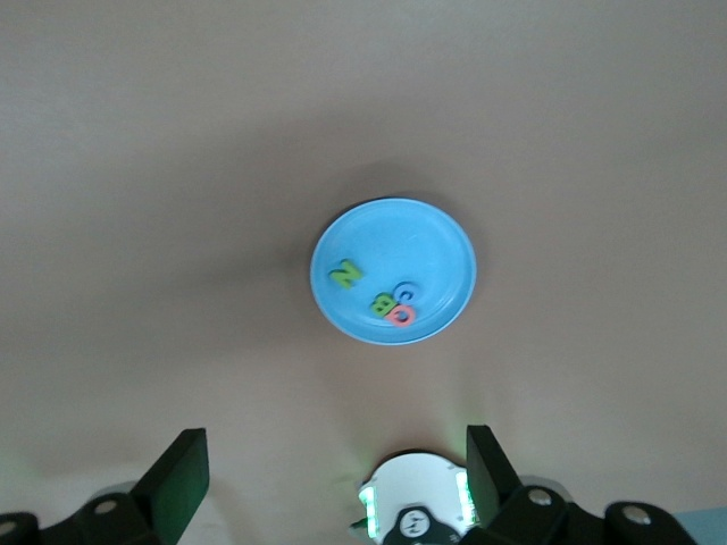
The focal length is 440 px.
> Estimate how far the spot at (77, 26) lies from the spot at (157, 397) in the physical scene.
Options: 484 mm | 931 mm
484 mm
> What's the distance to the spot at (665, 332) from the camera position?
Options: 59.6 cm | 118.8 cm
59.6 cm
